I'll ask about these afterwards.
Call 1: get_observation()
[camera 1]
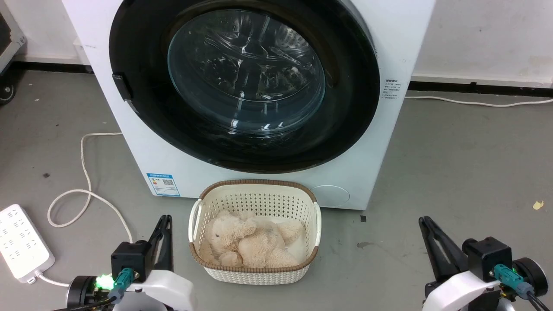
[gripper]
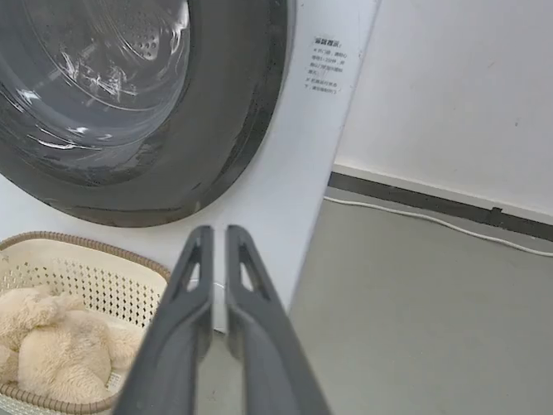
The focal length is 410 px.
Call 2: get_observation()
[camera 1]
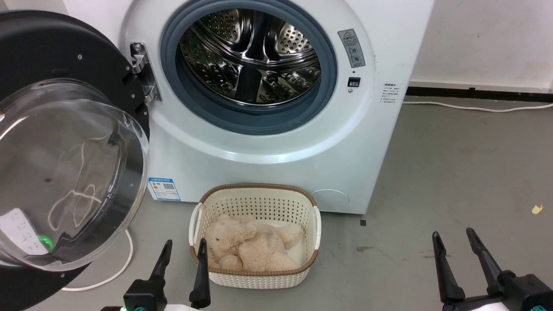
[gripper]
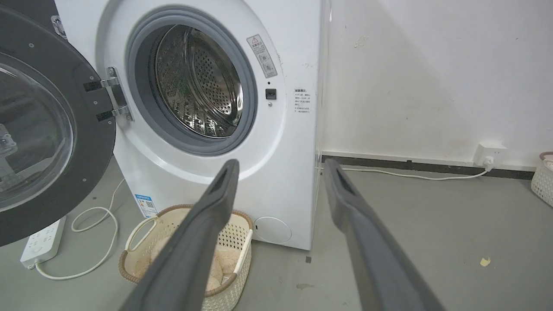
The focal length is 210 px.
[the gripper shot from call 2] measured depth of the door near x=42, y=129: 426 millimetres
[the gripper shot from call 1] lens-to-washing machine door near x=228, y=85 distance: 373 millimetres
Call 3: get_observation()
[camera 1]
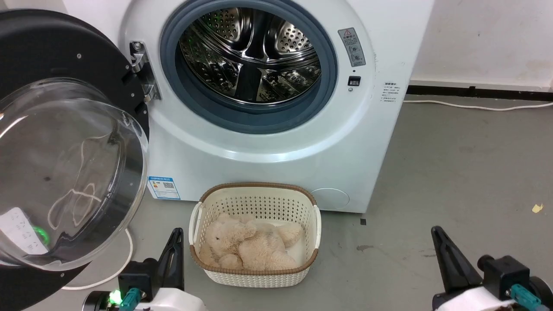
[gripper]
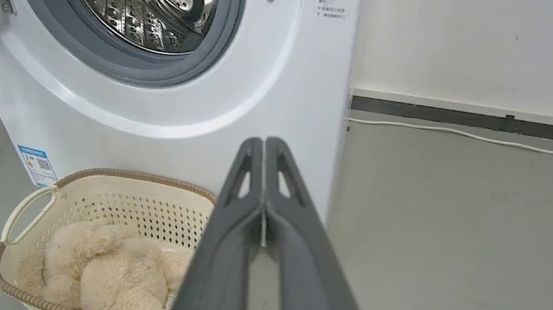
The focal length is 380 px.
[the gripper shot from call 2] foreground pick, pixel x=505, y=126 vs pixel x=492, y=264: pixel x=492, y=264
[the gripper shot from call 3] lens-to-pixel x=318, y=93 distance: 460 millimetres
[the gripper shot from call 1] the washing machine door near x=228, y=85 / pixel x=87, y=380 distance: 399 millimetres
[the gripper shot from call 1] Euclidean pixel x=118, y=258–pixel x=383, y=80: 654 millimetres
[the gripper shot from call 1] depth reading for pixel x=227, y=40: 356 millimetres
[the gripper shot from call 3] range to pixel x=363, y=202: 807 millimetres
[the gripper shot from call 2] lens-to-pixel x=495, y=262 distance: 586 millimetres
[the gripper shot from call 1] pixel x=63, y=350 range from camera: 488 millimetres
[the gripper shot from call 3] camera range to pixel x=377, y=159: 912 millimetres
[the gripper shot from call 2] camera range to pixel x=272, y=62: 414 millimetres
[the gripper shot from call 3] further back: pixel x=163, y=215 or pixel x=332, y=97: pixel x=163, y=215
